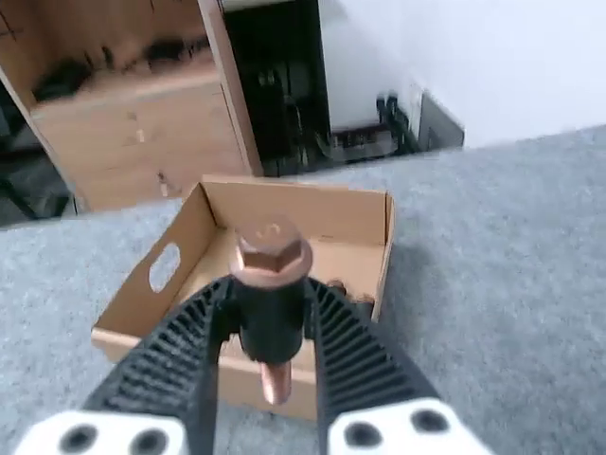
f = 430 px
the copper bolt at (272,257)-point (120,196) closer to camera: The copper bolt at (272,257).
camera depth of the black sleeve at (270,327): 0.122m.
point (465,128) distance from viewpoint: 1.046m.
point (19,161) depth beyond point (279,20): 0.650m.
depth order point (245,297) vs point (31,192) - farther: Point (31,192).
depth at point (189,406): 0.083m.
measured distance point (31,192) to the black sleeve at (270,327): 1.963m.
